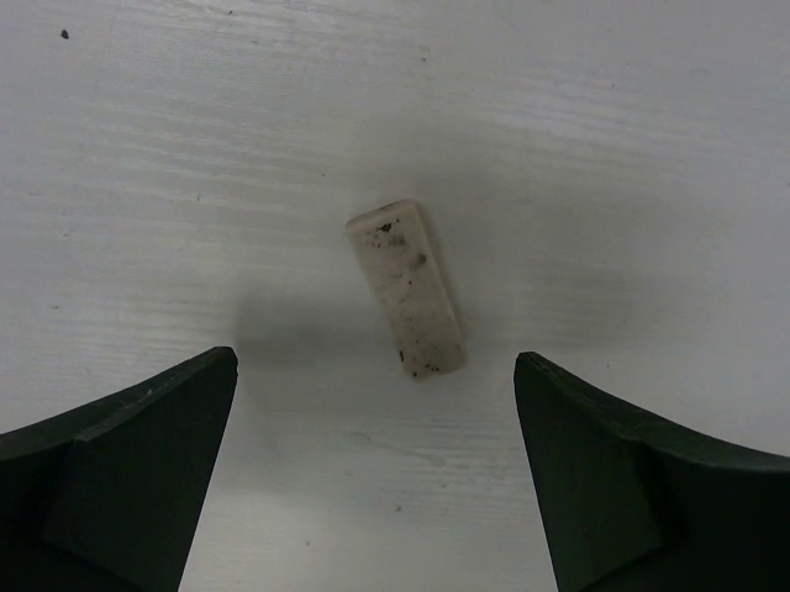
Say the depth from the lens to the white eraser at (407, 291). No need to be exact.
0.14 m
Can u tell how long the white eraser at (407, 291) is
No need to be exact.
0.05 m
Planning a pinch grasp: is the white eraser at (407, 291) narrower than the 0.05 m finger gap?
Yes
